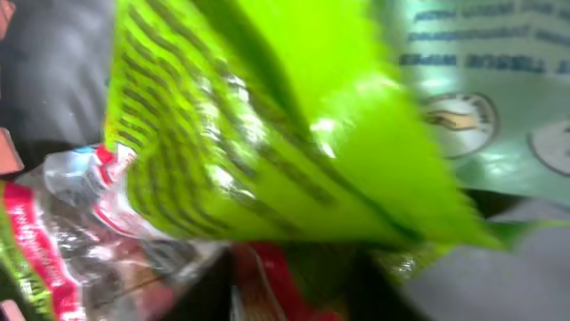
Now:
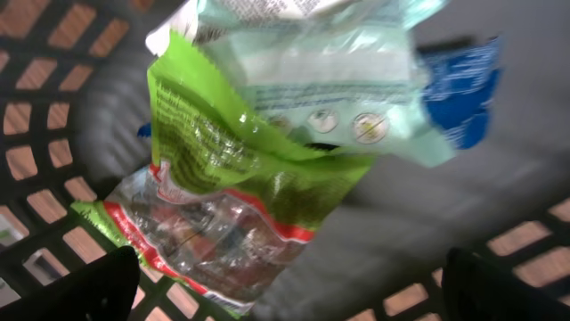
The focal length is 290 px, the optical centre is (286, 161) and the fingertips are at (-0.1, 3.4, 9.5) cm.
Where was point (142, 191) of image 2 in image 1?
[76, 188]
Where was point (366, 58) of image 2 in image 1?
out of view
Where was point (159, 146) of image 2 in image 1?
[120, 114]
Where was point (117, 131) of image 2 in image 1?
[88, 75]
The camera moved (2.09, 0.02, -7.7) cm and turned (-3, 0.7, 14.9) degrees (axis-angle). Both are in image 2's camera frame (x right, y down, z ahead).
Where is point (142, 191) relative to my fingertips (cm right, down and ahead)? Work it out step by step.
Match in image 1: (76, 188)
Lens distortion: small
With the camera's turn undone = (76, 188) rotated by (3, -0.7, -14.9) degrees = (84, 227)
Shift in x = 84 - 142 = -58 px
Pixels from centre = 84 - 286 = -202 px
Depth = (focal length · move right - pixels from centre · move ahead) / shift = (290 · 2.09 - (-202) · (-7.7)) / (-58) = (606.1 - 1555.4) / (-58) = -949.3 / (-58) = 16.4 cm
Right of the camera = (x - centre x) · depth / focal length = (142 - 286) · 16.4 / 290 = -8.1 cm
Down from the camera = (y - centre y) · depth / focal length = (191 - 161) · 16.4 / 290 = 1.7 cm
Offset = (right, down, depth) - fingertips = (-8.1, 1.7, 16.4) - (-0.1, 3.4, 9.5) = (-8.0, -1.7, 6.9) cm
If I closed now, would that point be between the fingertips? no
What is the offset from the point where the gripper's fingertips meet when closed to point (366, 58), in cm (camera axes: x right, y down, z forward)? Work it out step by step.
Match in image 1: out of view, so can't triangulate
Estimated depth ≈ 10.3 cm
Right of the camera = (x - centre x) · depth / focal length = (366 - 286) · 10.3 / 290 = 2.8 cm
Down from the camera = (y - centre y) · depth / focal length = (58 - 161) · 10.3 / 290 = -3.7 cm
Offset = (right, down, depth) - fingertips = (2.8, -3.7, 10.3) - (-0.1, 3.4, 9.5) = (2.9, -7.1, 0.8) cm
If I closed now, would that point be between the fingertips? no
